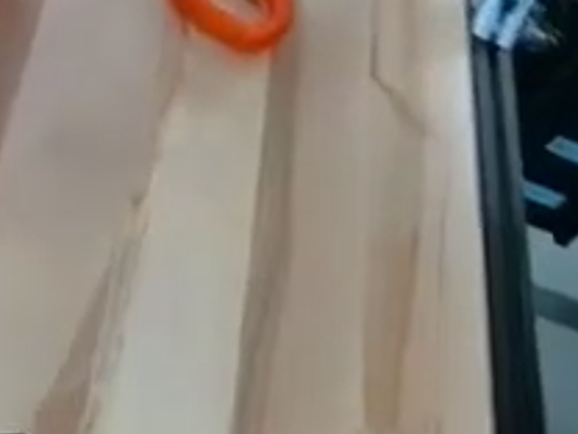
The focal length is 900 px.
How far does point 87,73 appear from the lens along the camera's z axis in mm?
312

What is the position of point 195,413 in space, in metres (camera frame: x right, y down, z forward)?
(-0.027, 0.057, 0.259)

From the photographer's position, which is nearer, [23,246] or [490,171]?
[23,246]

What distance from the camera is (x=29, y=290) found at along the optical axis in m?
0.253

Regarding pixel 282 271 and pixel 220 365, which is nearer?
pixel 220 365

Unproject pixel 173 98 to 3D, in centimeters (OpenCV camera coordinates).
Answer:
(-4.2, -4.2, 32.6)

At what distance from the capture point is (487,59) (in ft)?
1.416

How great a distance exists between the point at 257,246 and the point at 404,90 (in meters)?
0.118

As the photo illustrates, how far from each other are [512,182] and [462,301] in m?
0.073

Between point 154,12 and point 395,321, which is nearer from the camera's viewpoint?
point 395,321

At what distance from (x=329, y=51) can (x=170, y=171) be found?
10.6 centimetres

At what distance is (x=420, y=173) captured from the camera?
367 millimetres

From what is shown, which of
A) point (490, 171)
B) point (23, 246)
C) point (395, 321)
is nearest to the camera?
point (23, 246)

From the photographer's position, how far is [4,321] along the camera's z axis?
0.801 ft

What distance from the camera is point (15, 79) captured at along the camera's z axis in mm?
296

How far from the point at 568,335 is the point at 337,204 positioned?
1429 millimetres

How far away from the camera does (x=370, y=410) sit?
0.953 feet

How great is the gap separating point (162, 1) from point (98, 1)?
0.027 meters

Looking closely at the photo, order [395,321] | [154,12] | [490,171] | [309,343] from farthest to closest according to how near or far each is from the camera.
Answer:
[490,171], [154,12], [395,321], [309,343]

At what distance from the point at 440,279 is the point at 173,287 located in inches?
4.22

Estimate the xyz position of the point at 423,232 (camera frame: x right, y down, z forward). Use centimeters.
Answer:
(4.8, 0.7, 34.8)

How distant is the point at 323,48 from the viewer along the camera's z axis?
38.1 cm

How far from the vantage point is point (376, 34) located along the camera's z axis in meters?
0.404
